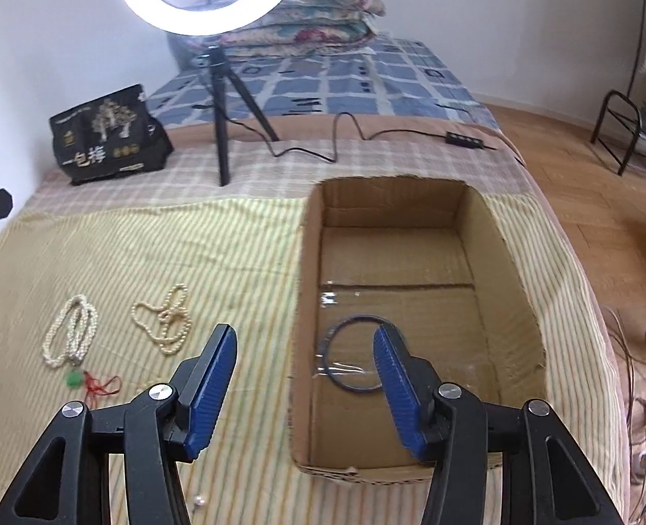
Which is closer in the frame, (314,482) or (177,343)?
(314,482)

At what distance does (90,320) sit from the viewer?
10.81 inches

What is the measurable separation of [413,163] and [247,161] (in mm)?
247

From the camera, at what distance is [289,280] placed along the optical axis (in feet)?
0.992

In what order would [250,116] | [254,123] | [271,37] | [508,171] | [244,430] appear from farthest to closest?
[271,37] → [250,116] → [254,123] → [508,171] → [244,430]

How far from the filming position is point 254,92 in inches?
27.35

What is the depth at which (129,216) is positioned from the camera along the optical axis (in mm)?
380

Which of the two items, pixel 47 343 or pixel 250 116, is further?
pixel 250 116

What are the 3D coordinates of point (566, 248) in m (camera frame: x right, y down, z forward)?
(0.300, -0.013, 0.303)

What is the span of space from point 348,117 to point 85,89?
0.678 metres

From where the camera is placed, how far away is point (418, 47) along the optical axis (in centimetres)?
106.8

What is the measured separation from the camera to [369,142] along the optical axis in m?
0.469

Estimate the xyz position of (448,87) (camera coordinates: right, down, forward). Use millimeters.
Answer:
(353, -473, 724)

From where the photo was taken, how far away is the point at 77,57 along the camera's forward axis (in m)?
0.478

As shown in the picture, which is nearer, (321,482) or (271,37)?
(321,482)

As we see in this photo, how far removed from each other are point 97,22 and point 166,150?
0.560m

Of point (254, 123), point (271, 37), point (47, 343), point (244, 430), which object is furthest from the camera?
point (271, 37)

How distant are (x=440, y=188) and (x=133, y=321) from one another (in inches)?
13.36

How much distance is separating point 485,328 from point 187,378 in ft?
0.833

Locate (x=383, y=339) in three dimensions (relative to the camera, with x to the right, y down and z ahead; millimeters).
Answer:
(21, 27, 107)

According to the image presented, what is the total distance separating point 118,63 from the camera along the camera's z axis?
2.100 ft

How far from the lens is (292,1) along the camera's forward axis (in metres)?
0.762

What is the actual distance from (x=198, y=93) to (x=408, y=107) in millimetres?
570
